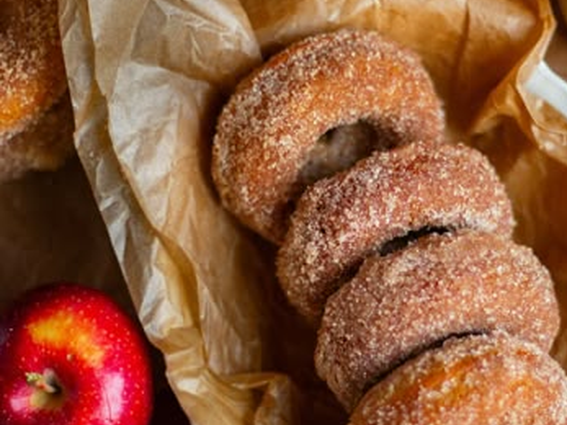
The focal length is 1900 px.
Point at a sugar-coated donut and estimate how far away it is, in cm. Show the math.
Pixel: (430, 304)
Edges: (317, 344), (544, 267)
Size in pixels = √((544 - 317)² + (344 - 267)²) = 240 px
True size ≈ 8.0 cm
Depth = focal length × true size / size in pixels = 1900 × 8.0 / 240 = 63.3 cm
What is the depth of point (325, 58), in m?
0.662
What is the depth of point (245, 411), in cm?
67.0
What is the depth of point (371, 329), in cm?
63.3
